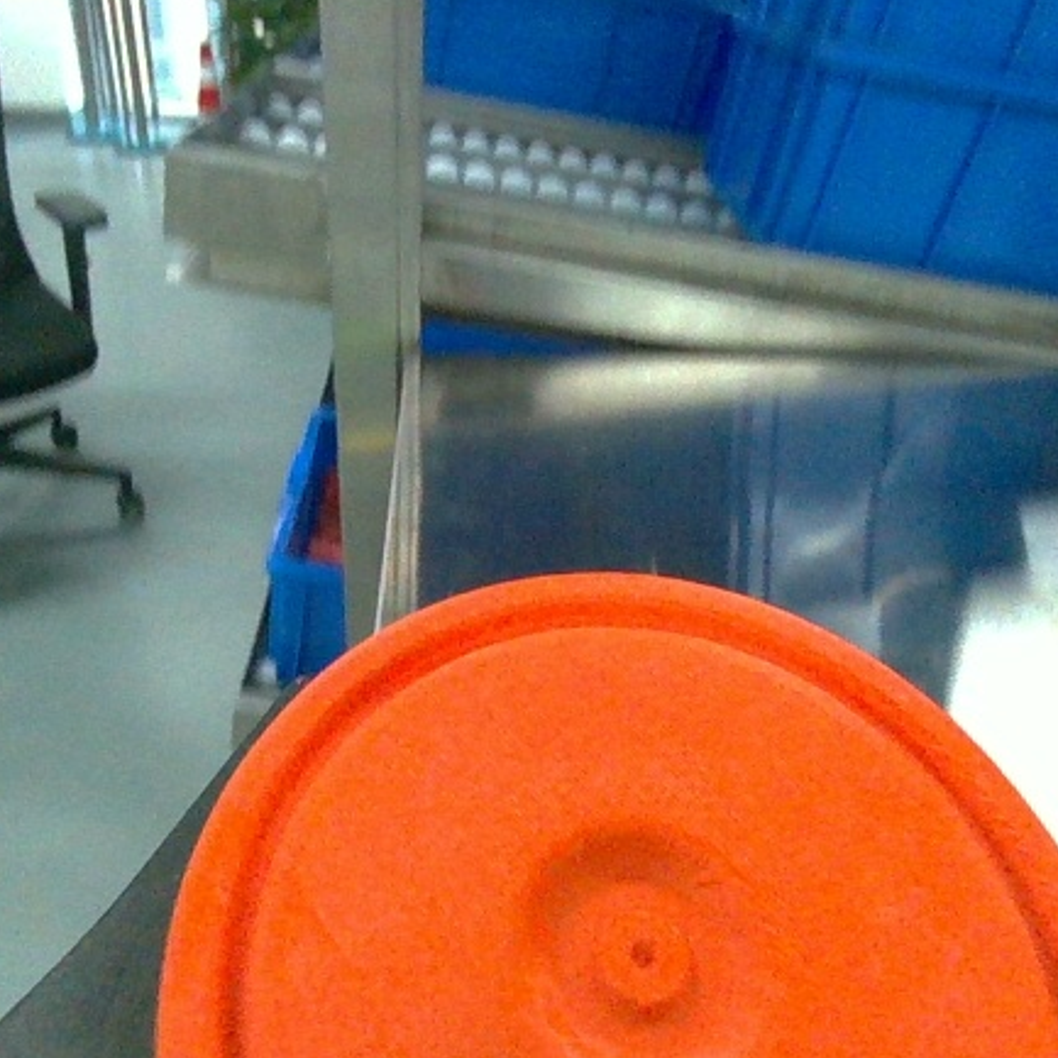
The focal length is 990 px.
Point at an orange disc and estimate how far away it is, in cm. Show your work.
Position in the image: (641, 844)
Opposite edges: (208, 817), (1037, 817)
Apparent size = 1037 - 208 = 829 px
True size ~ 5.7 cm
Distance = focal length * true size / apparent size = 990 * 5.7 / 829 = 6.8 cm
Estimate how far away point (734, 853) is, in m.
0.069
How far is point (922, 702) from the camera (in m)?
0.071
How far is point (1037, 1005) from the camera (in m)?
0.062
